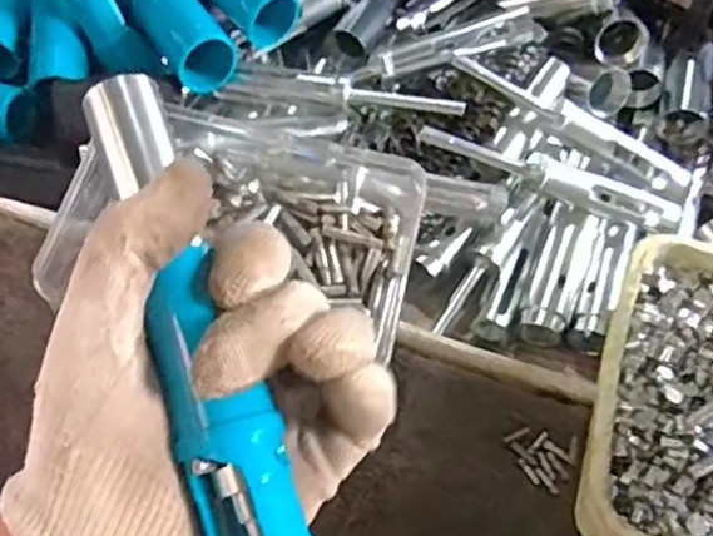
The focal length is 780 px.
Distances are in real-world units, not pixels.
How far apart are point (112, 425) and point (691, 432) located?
0.22 m

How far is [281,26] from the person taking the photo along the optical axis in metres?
0.39

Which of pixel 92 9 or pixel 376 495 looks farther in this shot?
pixel 92 9

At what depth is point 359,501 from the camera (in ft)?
1.08

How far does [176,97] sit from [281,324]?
0.691 ft

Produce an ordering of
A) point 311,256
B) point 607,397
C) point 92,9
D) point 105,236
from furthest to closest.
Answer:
1. point 92,9
2. point 311,256
3. point 607,397
4. point 105,236

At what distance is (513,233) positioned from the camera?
15.44 inches

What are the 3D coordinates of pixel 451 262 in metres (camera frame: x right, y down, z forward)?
(0.046, -0.002, 0.391)

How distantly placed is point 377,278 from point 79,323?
164 millimetres

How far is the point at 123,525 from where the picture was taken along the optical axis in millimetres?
195

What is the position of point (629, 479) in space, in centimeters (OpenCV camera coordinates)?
(10.2, 8.0, 29.6)

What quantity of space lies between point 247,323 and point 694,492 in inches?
7.66

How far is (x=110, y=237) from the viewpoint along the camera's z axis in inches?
7.95

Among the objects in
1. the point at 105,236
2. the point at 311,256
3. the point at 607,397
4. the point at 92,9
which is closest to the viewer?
the point at 105,236

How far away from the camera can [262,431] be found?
212 millimetres

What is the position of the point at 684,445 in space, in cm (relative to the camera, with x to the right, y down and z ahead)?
(12.4, 6.9, 30.4)

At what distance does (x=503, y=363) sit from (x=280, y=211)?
0.404 feet

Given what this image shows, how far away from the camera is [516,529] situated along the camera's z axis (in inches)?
12.76

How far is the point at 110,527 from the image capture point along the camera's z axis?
0.19 metres

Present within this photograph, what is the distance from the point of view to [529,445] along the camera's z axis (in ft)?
1.10

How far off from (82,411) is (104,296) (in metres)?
0.03

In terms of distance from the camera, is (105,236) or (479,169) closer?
(105,236)

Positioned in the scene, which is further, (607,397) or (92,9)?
(92,9)
